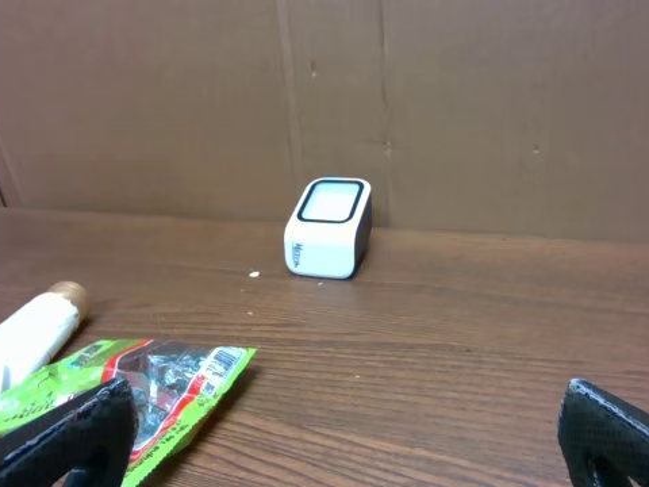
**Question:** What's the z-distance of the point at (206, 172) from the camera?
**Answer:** Estimated at 75.1 cm.

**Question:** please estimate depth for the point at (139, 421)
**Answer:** Its depth is about 33.1 cm.

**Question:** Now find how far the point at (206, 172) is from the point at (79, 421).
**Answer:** About 70.7 cm.

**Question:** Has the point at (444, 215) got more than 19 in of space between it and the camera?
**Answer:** Yes

